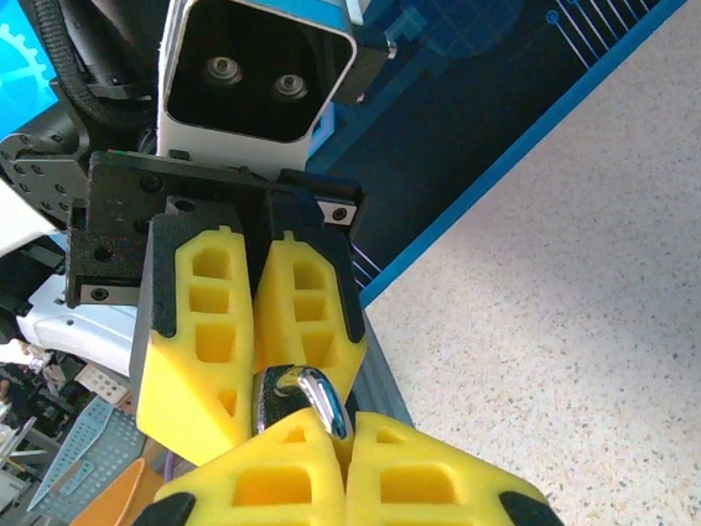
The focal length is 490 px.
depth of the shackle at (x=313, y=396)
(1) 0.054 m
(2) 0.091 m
(2) 0.091 m
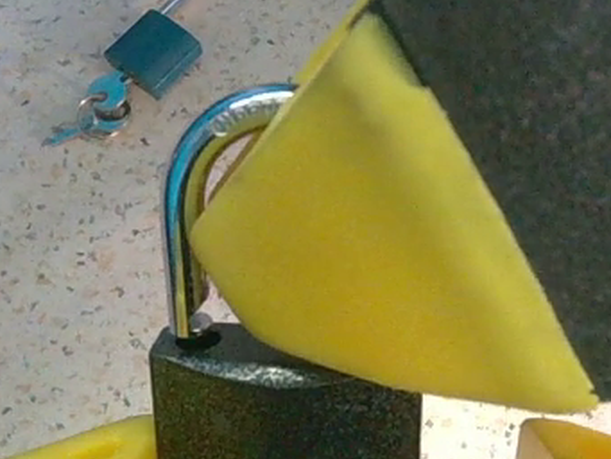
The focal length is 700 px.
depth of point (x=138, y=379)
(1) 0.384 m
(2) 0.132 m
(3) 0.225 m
(3) 0.225 m
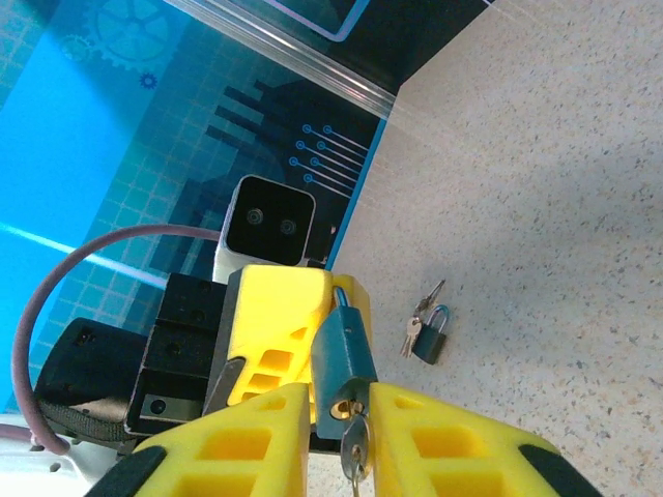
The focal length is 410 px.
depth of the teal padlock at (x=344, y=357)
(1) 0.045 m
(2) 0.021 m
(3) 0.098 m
(3) 0.098 m
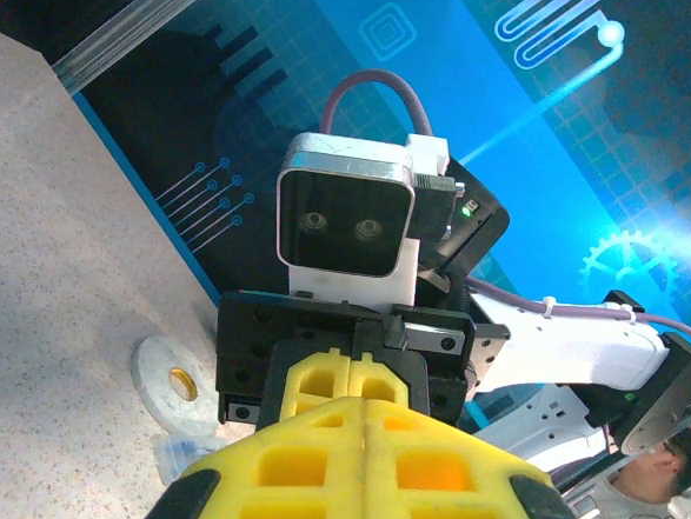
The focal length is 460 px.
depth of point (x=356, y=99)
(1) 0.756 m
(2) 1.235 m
(1) 0.756 m
